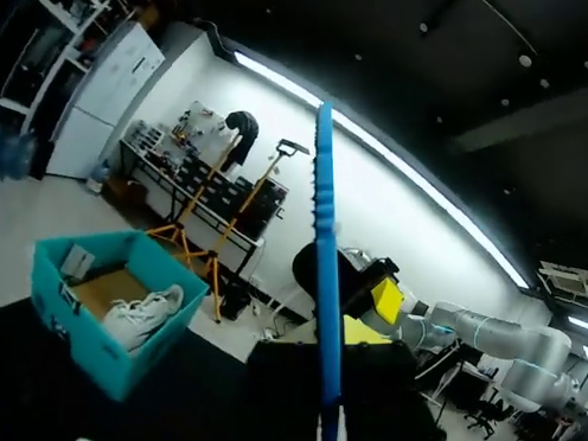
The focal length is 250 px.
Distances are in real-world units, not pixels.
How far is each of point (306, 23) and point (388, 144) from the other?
6.476 feet

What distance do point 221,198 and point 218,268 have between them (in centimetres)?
91.2

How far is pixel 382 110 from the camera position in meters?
2.85

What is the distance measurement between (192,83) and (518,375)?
13.778 ft

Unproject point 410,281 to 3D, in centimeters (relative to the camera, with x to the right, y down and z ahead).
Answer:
(161.7, 85.7, 314.5)

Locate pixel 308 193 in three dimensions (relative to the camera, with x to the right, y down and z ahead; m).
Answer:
(0.183, -0.335, 3.119)

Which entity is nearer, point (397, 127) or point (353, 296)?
point (353, 296)

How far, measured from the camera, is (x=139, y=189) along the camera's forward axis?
2855 millimetres

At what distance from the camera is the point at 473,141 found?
2.25 metres

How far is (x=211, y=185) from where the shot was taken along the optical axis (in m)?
2.72

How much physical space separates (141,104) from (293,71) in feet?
6.68

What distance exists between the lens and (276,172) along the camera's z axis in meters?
2.56

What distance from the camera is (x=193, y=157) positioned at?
2728 mm

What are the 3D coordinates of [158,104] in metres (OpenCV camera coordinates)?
(-1.929, -1.581, 2.819)

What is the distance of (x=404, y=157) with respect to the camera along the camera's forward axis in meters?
2.76

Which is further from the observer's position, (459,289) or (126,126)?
(459,289)

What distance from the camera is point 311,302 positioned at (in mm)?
3202

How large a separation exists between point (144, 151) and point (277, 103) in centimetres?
188.2

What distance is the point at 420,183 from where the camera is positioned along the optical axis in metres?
2.88

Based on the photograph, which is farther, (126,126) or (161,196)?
(161,196)

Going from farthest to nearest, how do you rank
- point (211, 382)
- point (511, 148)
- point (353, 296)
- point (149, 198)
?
point (149, 198), point (511, 148), point (211, 382), point (353, 296)

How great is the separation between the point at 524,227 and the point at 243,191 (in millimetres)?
4295

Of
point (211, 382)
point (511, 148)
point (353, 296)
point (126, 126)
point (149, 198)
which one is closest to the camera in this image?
point (353, 296)
